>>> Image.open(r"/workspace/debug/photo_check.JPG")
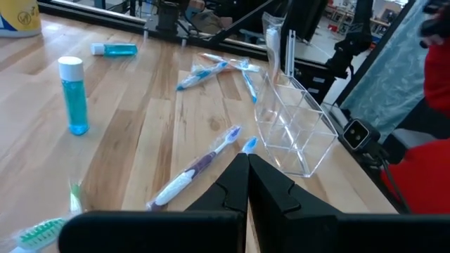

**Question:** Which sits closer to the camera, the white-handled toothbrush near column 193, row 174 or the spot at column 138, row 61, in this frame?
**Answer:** The white-handled toothbrush near column 193, row 174, it seems.

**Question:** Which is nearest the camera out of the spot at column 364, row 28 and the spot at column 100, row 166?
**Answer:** It looks like the spot at column 100, row 166 is nearer.

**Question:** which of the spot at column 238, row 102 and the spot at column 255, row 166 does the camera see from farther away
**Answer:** The farther one is the spot at column 238, row 102.

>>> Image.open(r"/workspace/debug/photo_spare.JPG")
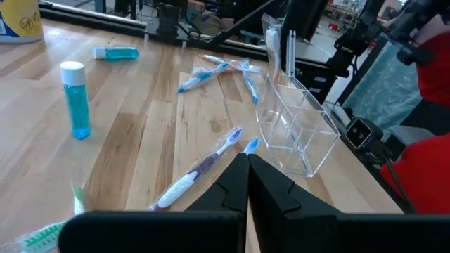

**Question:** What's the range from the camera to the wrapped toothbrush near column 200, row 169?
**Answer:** The camera is 29.7 centimeters from the wrapped toothbrush near column 200, row 169.

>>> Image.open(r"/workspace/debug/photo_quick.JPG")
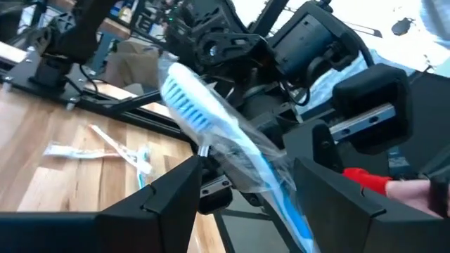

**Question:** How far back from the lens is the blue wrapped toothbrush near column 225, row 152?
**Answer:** Around 10.1 centimeters.

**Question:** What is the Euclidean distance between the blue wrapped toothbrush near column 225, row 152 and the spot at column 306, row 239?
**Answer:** Straight line: 5.9 centimeters.

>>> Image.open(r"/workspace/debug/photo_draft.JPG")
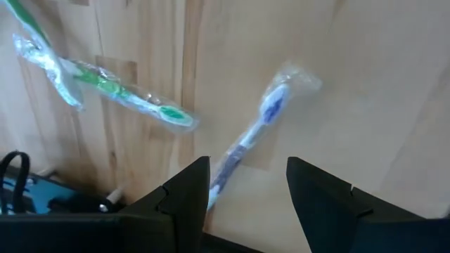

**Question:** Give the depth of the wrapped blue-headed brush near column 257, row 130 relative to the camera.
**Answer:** Depth: 19.8 centimeters.

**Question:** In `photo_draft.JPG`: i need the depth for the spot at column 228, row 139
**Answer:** The depth is 21.0 centimeters.

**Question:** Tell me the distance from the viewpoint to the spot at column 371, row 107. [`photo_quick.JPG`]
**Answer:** About 16.0 centimeters.

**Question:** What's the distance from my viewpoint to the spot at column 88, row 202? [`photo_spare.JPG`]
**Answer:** 23.1 centimeters.

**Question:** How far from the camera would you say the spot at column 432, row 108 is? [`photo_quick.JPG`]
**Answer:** I'd say 166.0 centimeters.

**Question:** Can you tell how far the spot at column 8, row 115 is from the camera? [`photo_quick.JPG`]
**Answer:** The camera is 39.6 centimeters from the spot at column 8, row 115.

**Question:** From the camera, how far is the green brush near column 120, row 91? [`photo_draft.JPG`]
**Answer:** The depth is 21.9 centimeters.

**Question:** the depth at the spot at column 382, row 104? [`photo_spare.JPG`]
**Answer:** Estimated at 236.2 centimeters.

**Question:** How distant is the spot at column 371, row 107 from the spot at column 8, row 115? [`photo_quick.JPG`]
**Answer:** 54.1 centimeters

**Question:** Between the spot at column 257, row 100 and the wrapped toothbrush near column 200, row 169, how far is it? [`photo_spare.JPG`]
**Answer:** Looks like 24.7 centimeters.

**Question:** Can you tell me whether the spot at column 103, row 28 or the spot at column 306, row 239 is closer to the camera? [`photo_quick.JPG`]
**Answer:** the spot at column 306, row 239

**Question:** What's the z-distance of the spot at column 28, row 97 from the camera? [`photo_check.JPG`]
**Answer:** Looks like 32.8 centimeters.

